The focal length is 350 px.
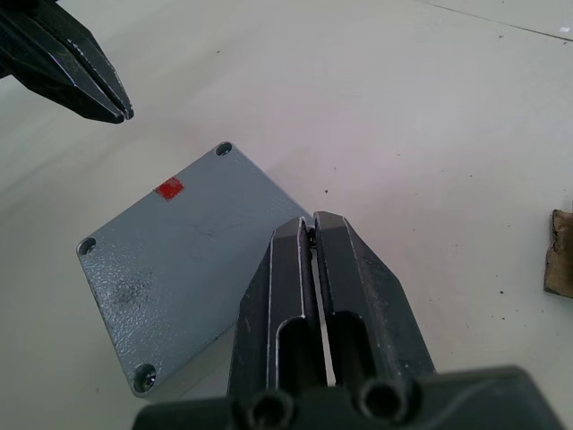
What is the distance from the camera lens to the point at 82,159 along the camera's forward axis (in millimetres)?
242

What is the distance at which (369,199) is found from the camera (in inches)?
7.13

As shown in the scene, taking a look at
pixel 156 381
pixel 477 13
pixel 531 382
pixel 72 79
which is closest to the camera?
pixel 531 382

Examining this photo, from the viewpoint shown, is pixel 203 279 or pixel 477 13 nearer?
pixel 203 279

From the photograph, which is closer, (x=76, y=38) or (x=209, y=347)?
(x=209, y=347)

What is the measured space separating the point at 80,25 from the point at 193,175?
0.276 ft

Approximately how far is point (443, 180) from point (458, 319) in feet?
0.246

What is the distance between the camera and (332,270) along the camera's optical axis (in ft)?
0.237

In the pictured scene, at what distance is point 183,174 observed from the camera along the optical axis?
137 millimetres

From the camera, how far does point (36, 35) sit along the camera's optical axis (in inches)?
5.31

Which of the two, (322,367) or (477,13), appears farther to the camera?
(477,13)

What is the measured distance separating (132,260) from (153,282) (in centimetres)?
1.4

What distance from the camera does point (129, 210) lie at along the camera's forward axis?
13.1 centimetres

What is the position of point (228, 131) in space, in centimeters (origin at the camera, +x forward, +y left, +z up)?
(23.3, 3.9, 5.4)

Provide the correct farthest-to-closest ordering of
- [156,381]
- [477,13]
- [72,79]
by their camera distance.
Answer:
[477,13], [72,79], [156,381]

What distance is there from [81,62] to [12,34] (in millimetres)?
25

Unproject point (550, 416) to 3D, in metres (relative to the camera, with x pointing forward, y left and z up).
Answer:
(0.045, -0.034, -0.027)

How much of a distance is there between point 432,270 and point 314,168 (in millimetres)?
84

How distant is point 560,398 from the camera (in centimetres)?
12.0

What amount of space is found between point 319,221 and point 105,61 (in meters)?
0.116

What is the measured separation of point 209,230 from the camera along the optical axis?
0.385ft

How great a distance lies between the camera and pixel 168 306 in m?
0.105

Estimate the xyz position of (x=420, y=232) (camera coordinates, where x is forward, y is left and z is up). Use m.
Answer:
(0.165, -0.063, -0.009)
